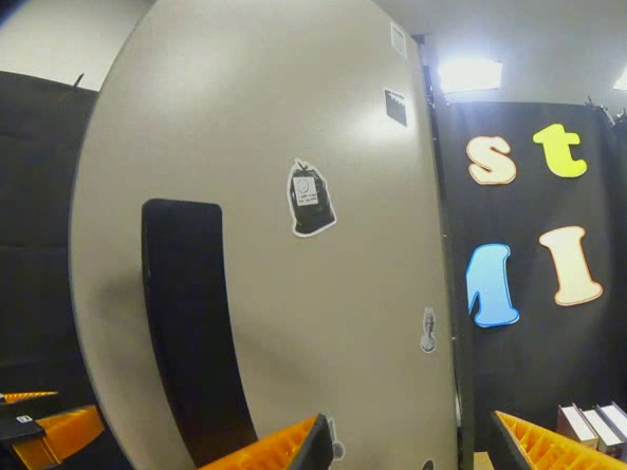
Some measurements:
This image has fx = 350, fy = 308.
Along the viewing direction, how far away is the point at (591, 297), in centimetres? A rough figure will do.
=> Close to 76 cm.
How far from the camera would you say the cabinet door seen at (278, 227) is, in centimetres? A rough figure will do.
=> Somewhere near 19 cm.
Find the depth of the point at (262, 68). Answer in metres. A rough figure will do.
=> 0.20 m, roughly.
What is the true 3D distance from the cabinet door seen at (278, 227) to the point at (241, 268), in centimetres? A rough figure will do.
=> My estimate is 4 cm.
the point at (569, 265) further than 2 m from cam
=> No
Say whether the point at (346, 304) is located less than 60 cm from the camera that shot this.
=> Yes
